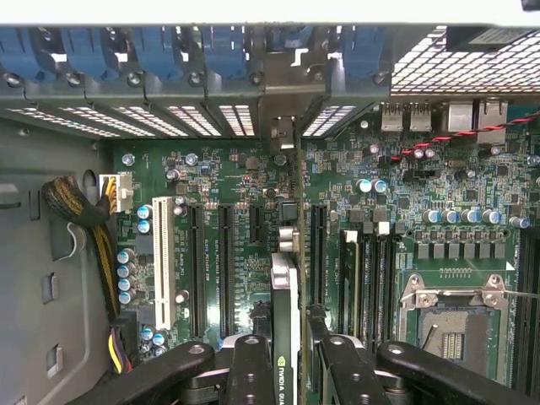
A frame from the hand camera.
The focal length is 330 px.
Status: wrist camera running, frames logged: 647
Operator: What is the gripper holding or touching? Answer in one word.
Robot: GPU
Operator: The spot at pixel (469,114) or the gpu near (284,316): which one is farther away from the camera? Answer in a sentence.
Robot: Comparing how far the spot at pixel (469,114) and the gpu near (284,316) are from the camera, the farther is the spot at pixel (469,114).
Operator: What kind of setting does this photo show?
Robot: It shows the inside of an open metal computer case.
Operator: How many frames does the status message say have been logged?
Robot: 647 frames
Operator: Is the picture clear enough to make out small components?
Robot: Yes, the image is fairly sharp and well lit, so many small parts can be made out.
